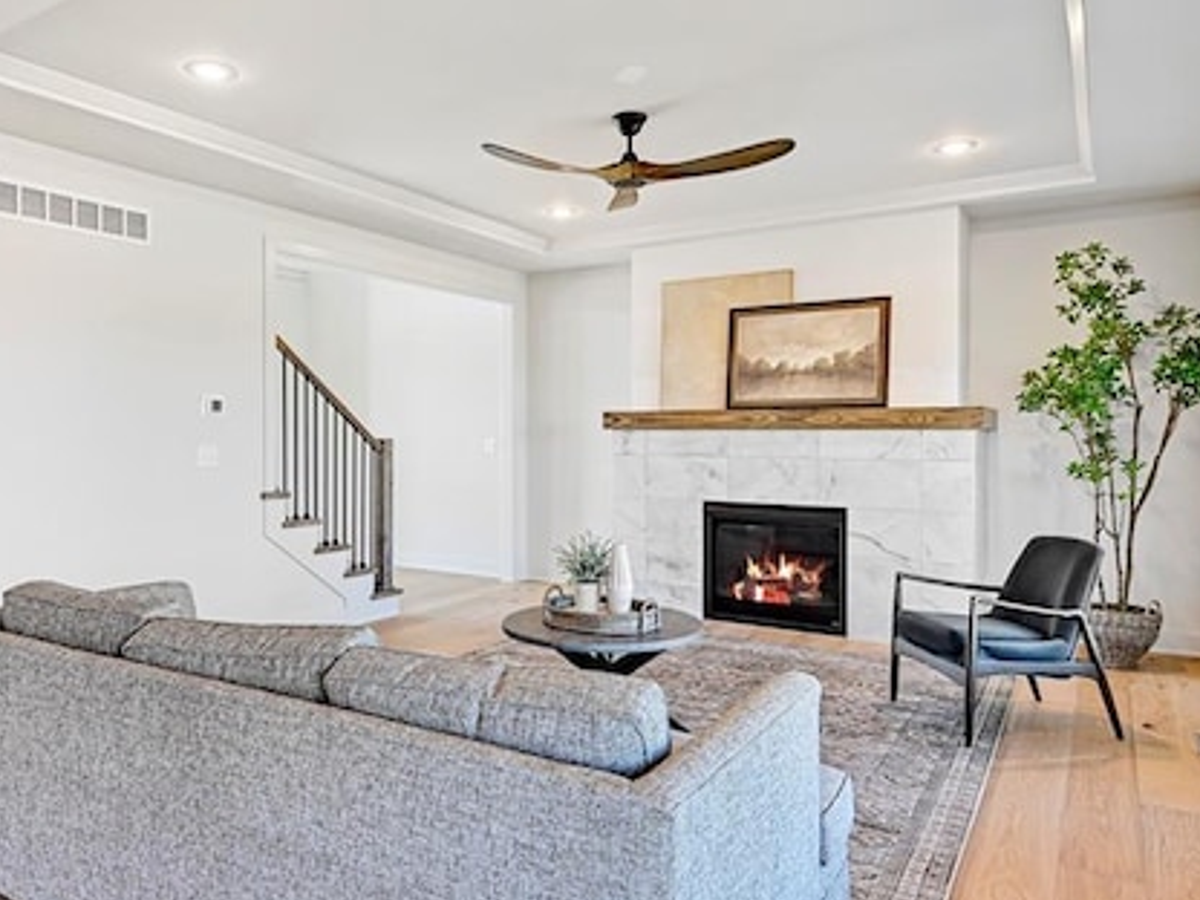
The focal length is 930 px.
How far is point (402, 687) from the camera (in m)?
1.77
